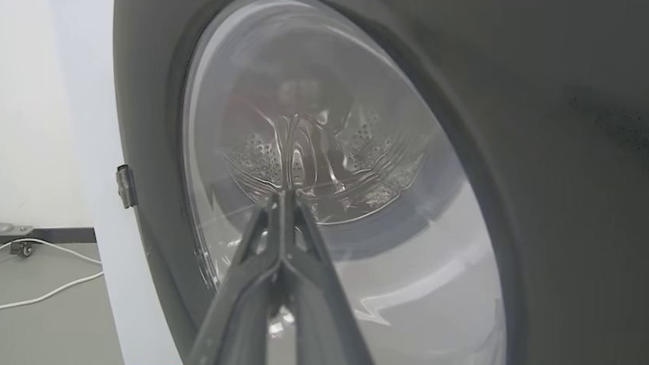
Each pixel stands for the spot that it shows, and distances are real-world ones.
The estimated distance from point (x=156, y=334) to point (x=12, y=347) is 20 inches.
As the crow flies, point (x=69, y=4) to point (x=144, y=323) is 16 inches.
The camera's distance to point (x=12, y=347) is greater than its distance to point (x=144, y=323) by 9 inches.
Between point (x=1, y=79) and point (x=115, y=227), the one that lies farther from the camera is point (x=1, y=79).
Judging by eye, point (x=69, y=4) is 14 inches from the camera.
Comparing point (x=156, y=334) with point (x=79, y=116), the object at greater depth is point (x=156, y=334).
